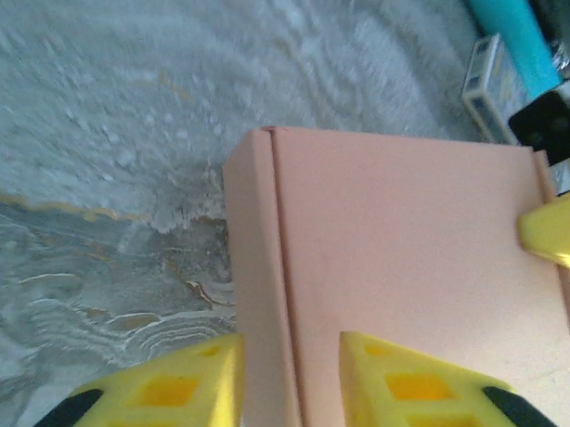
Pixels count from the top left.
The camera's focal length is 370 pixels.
Looking through the camera, pixel (217, 344) is about 8 cm away.
The estimated depth of pixel (43, 120) from the camera is 11 cm.
In camera coordinates, pixel (16, 138) has a depth of 10 cm.
Seen from the camera, pixel (26, 269) lies at a depth of 10 cm.
Pixel (305, 91) sits deeper in the scene than pixel (83, 40), by 6 cm.
The vector from pixel (83, 40) to pixel (43, 120) has a length of 3 cm.
The actual distance between pixel (26, 269) and pixel (305, 91) is close to 14 cm.
From the viewpoint of this photo, pixel (174, 71) is 14 cm away.
